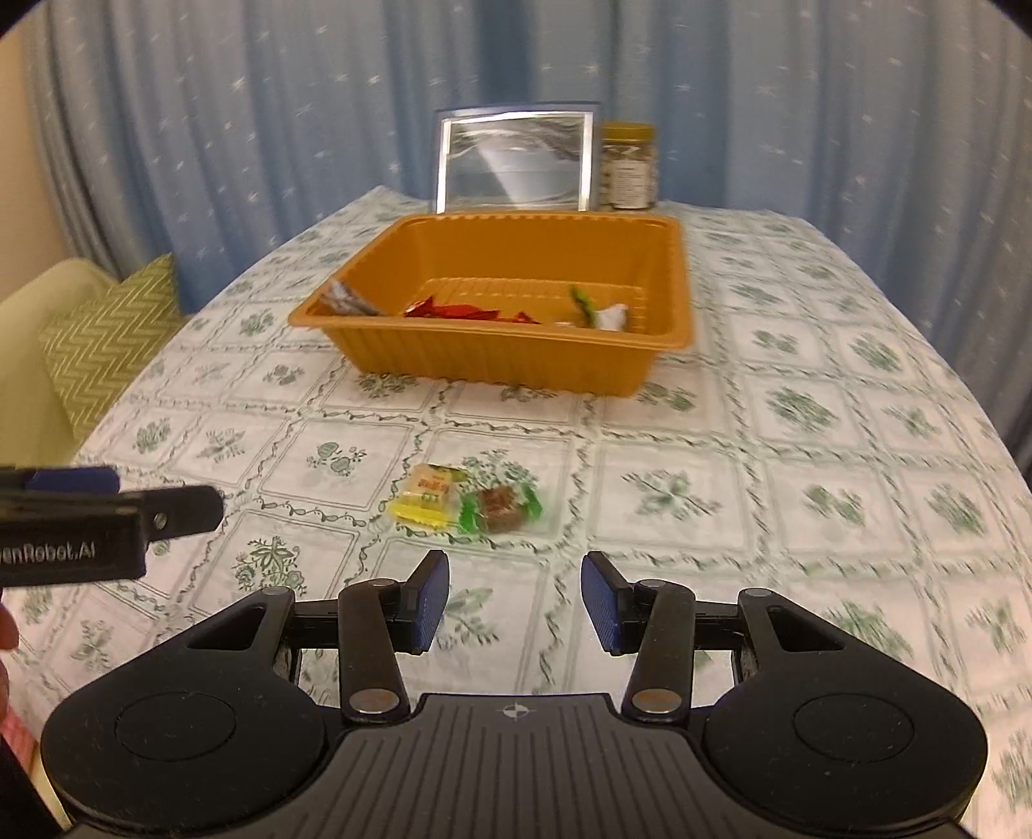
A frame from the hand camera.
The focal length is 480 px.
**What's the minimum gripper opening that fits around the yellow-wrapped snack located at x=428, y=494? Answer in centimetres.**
3.3

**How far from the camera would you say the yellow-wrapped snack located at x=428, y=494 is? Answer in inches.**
9.7

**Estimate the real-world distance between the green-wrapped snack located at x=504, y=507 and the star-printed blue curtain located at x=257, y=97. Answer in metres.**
0.963

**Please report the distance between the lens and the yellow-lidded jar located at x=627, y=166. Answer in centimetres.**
52.9

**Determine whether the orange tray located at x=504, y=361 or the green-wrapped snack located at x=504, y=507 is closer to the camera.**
green-wrapped snack

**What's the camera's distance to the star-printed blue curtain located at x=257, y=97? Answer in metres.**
0.653

